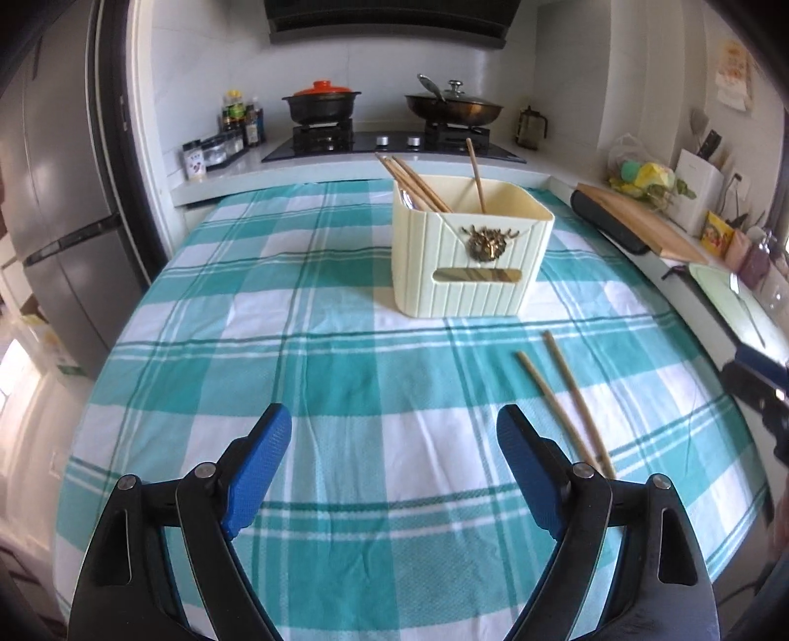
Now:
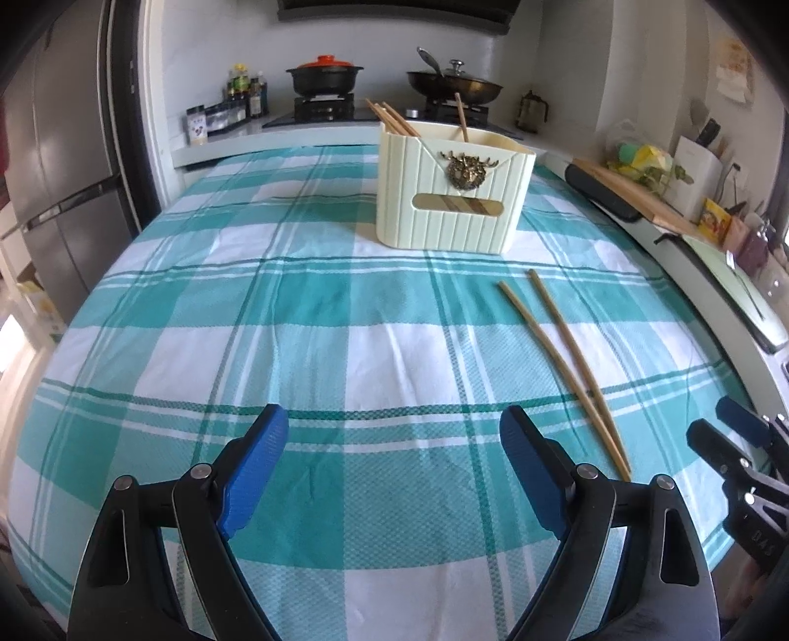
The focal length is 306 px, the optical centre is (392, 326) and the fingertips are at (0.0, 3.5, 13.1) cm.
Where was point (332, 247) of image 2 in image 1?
[353, 319]
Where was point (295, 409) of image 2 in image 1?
[343, 502]
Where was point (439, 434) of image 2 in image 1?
[470, 516]
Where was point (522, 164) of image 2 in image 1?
[542, 232]
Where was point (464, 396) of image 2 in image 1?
[490, 478]
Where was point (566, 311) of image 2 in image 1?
[579, 374]
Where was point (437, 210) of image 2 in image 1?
[457, 281]
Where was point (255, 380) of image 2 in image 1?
[300, 476]
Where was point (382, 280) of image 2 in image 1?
[407, 360]
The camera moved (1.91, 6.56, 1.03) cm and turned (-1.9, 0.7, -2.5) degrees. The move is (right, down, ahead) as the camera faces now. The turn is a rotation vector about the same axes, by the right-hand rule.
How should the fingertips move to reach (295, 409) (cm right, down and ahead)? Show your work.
In image 1: (343, 502)
Lens distortion: too large to triangulate
Depth: about 18.5 cm
Right of the camera: about -6.2 cm
Down from the camera: about 5.4 cm
From the fingertips = (right, down, depth) - fingertips = (-6.2, 5.4, 18.5) - (0.0, 3.5, 13.1) = (-6.2, 1.9, 5.4) cm
Would closing now pinch that exact spot? no
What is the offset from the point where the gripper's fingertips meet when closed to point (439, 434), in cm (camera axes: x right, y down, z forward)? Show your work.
In image 1: (470, 516)
Lens distortion: too large to triangulate
Depth: about 17.9 cm
Right of the camera: about 2.9 cm
Down from the camera: about 6.7 cm
From the fingertips = (right, down, depth) - fingertips = (2.9, 6.7, 17.9) - (0.0, 3.5, 13.1) = (2.9, 3.2, 4.8) cm
Would closing now pinch that exact spot? no
